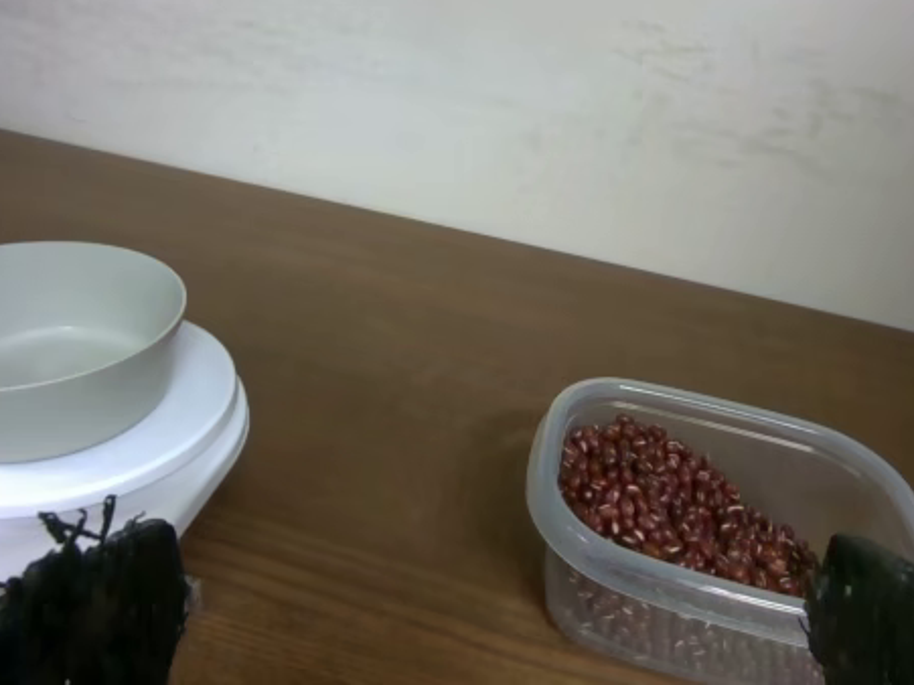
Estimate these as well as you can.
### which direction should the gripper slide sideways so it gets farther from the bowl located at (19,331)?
right

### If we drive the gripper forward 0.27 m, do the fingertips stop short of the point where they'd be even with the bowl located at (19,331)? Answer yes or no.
no

